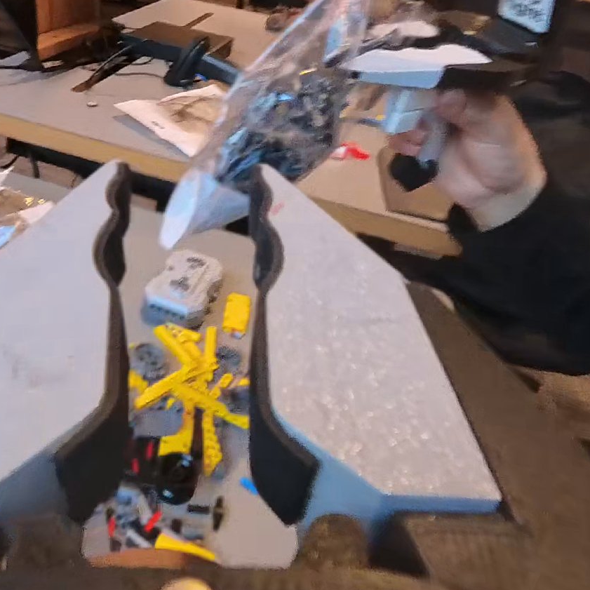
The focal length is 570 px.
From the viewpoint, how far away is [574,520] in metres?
0.071

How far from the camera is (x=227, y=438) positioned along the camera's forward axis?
0.481 m

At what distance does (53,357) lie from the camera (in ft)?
0.252

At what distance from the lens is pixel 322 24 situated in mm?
289

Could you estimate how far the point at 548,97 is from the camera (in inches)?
44.95

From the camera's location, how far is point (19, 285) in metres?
0.086

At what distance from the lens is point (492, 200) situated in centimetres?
45.7

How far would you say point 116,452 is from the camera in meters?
0.076

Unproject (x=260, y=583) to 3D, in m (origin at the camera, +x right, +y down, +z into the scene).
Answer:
(-0.004, 0.026, 0.056)

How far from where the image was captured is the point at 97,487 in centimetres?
7.4
